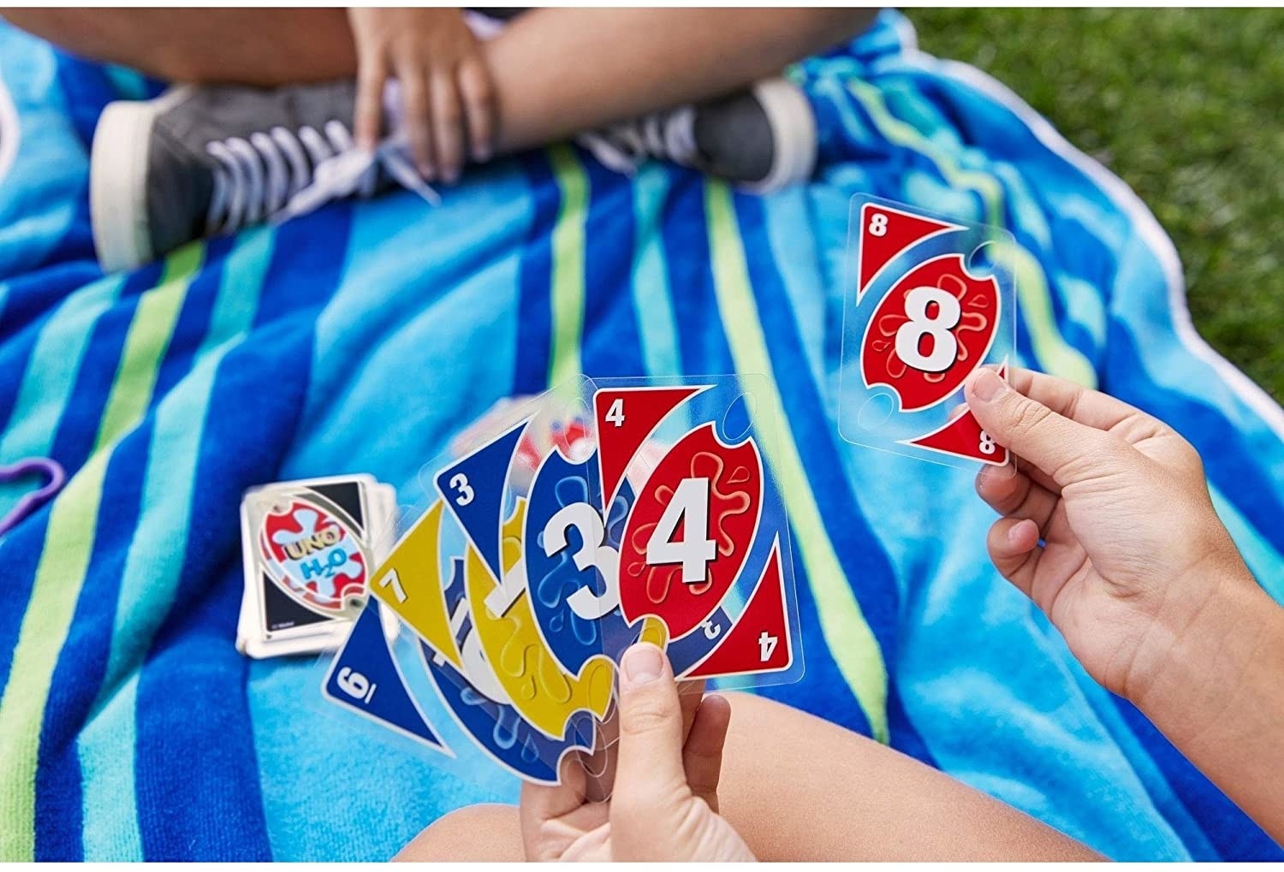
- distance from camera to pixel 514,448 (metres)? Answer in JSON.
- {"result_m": 0.590}
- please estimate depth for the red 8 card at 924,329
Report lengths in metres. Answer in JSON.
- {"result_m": 0.651}
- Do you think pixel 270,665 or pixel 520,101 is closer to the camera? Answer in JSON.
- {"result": "pixel 270,665"}
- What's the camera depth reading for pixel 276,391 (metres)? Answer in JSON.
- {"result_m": 0.747}
